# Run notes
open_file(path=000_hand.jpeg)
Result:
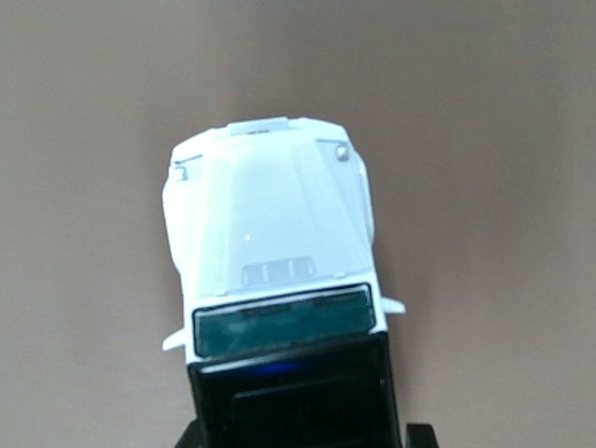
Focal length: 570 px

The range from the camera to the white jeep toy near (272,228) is 13.2 cm.
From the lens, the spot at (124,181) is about 20.4 cm away.
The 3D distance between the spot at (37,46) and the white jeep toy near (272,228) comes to 12.3 cm.
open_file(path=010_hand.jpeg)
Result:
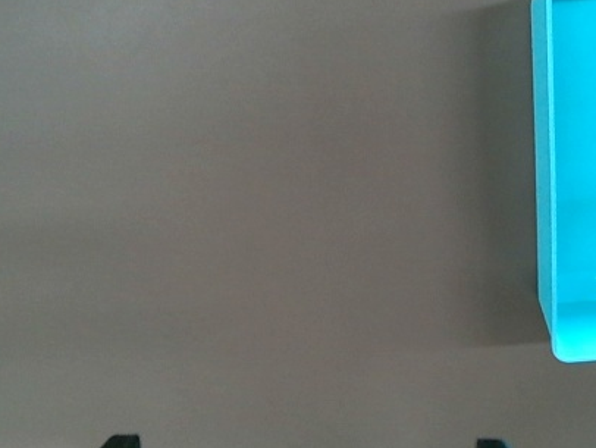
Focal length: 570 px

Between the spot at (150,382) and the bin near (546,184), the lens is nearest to the bin near (546,184).
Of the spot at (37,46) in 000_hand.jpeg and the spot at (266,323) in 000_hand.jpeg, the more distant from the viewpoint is the spot at (37,46) in 000_hand.jpeg.
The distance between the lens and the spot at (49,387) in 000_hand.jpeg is 20.8 cm.
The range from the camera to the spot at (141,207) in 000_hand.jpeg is 20.4 cm.
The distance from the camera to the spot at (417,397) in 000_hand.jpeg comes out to 20.8 cm.
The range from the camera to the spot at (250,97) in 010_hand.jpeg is 55.9 cm.
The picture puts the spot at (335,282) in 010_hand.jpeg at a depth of 59.6 cm.
